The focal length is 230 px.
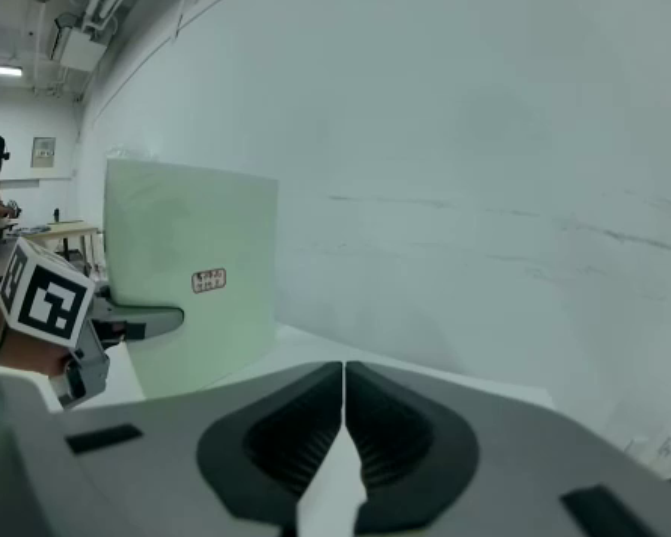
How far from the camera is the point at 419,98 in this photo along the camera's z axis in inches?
18.19

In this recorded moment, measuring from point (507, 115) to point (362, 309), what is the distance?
25.17 inches

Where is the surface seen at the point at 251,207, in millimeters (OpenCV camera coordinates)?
(-129, -92, 326)

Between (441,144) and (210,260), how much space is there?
0.547 meters

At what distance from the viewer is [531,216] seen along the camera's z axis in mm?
420

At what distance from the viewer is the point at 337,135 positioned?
576 mm

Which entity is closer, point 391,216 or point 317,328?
point 391,216

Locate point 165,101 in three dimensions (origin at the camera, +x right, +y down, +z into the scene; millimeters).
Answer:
(-997, -939, 934)

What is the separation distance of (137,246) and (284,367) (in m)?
0.305

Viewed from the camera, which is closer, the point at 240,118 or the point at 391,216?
the point at 391,216

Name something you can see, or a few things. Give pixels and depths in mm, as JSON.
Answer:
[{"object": "pack", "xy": [193, 272], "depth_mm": 270}]

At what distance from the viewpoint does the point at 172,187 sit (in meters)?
0.219

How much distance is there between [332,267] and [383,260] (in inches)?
6.19

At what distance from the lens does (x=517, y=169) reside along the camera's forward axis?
410mm

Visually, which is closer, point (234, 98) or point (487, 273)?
point (487, 273)

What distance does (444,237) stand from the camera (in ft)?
1.706

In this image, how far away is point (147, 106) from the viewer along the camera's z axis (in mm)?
1047

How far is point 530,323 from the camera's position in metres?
0.467
